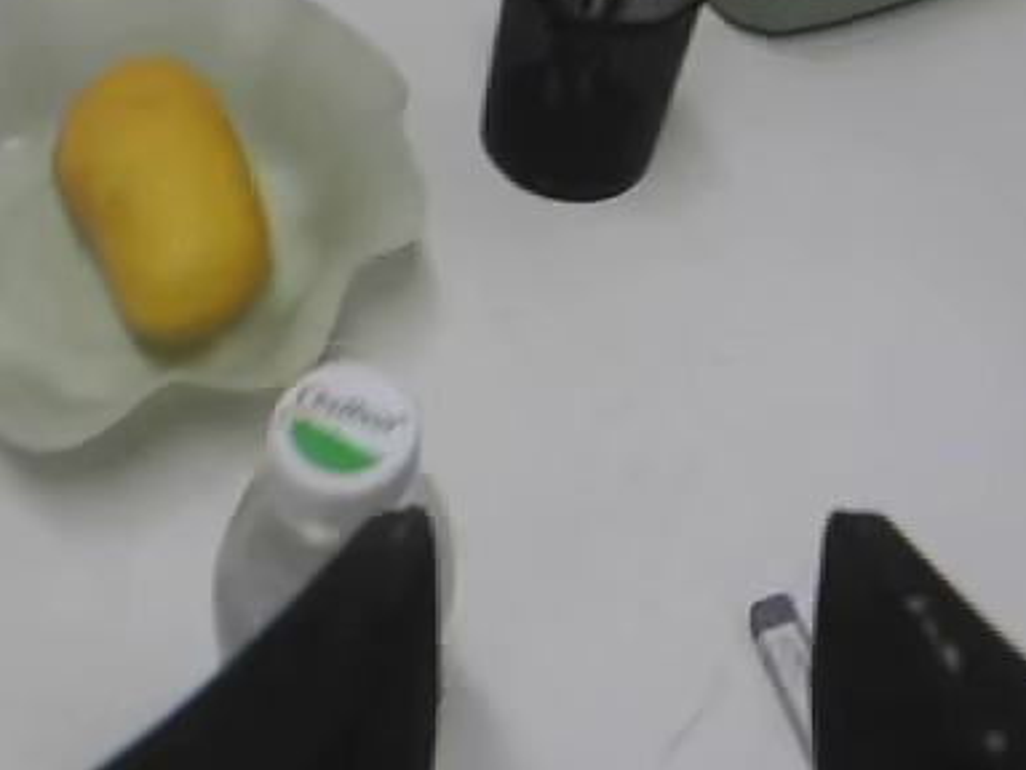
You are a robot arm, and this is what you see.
For the mango near [153, 175], is its width over 4.7 centimeters?
A. Yes
B. No
Answer: A. Yes
